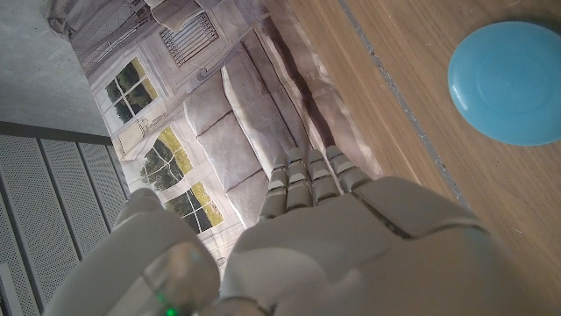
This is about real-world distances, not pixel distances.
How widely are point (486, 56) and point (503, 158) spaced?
10.4cm

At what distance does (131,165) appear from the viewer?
2.444 feet

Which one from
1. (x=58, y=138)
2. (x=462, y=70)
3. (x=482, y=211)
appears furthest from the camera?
(x=58, y=138)

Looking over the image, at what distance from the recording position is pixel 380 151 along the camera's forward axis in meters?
0.497

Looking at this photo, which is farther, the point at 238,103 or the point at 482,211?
the point at 238,103

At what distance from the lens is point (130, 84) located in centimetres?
75.4

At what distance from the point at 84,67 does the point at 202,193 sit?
71.0cm

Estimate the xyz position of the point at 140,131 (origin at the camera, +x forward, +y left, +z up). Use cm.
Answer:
(75.1, 52.2, 11.3)

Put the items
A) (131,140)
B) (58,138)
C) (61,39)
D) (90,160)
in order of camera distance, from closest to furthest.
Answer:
(131,140), (61,39), (58,138), (90,160)

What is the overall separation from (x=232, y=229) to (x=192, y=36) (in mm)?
653

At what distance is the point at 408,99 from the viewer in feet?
0.986

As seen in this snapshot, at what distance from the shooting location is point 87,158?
1352mm

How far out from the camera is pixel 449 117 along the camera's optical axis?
0.244m

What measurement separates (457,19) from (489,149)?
130 mm

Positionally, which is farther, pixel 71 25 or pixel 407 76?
pixel 71 25

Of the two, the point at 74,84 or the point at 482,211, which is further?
the point at 74,84

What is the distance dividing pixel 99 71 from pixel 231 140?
651 mm

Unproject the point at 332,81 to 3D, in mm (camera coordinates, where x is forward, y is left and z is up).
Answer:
(592, -172, 229)

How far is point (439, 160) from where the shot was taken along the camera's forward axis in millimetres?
299

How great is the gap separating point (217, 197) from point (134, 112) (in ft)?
1.562

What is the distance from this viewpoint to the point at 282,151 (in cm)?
57.8

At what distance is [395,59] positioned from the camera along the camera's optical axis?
0.284 m

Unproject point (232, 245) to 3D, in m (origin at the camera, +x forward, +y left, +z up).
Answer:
(0.641, 0.143, -0.248)
